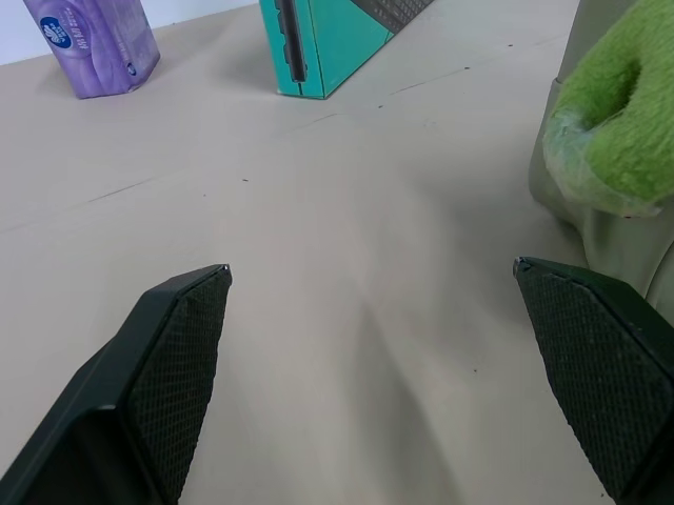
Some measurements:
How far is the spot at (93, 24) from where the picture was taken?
35.2 cm
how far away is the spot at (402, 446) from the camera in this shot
13.3 cm
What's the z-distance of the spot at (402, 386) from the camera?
14.8 cm
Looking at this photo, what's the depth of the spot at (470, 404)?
14.0 cm
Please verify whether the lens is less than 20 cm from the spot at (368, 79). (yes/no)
No
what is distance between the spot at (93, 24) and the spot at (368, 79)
24.2 cm
